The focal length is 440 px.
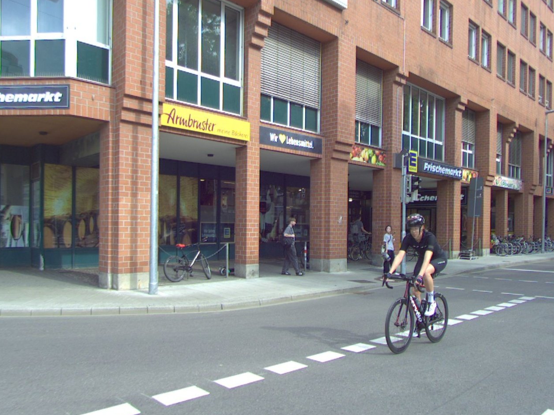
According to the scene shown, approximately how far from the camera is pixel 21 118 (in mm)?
8982

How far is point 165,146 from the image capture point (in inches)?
494

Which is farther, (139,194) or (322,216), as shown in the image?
(322,216)

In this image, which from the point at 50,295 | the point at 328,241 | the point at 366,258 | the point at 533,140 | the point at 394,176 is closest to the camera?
the point at 50,295

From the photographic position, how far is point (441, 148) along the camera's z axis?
857 inches

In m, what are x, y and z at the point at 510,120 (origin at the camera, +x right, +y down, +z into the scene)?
(13.42, -4.85, 27.48)

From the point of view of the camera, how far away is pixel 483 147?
80.4 ft

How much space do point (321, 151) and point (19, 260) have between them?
9.93 meters

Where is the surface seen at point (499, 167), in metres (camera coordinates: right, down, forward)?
(11.59, -1.99, 24.80)

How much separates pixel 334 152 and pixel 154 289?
26.2 ft

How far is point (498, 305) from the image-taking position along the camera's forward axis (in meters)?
9.44

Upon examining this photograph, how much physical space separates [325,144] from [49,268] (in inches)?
370

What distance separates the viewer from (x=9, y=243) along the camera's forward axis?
39.2ft

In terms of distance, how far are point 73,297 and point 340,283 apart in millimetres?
6810

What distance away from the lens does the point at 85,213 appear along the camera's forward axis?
1268 centimetres

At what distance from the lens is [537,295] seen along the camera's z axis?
11.0m

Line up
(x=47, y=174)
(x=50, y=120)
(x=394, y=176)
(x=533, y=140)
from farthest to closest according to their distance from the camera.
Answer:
(x=533, y=140) > (x=394, y=176) > (x=47, y=174) > (x=50, y=120)

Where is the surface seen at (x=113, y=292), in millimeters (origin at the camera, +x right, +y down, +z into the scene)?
(-3448, 1724, 8837)

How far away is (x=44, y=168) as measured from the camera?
38.9ft

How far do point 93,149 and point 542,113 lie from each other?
29.5m

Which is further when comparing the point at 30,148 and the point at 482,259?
the point at 482,259

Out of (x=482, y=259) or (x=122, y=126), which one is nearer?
(x=122, y=126)

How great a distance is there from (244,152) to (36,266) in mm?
6837
